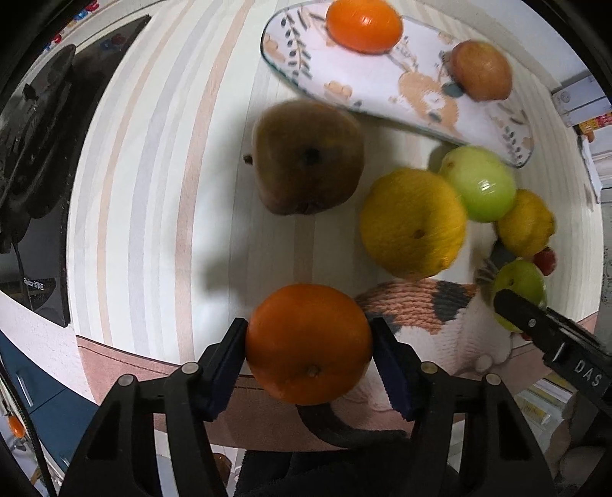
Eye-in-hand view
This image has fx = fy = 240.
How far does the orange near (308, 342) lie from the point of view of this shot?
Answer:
Approx. 8.8 cm.
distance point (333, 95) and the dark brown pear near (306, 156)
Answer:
Approx. 8.9 cm.
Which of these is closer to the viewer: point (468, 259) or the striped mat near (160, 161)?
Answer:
The striped mat near (160, 161).
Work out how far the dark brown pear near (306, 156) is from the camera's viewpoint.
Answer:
Approx. 8.7 cm.
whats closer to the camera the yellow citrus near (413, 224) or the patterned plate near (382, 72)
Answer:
The yellow citrus.
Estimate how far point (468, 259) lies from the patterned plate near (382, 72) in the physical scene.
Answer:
Approx. 17.1 cm.
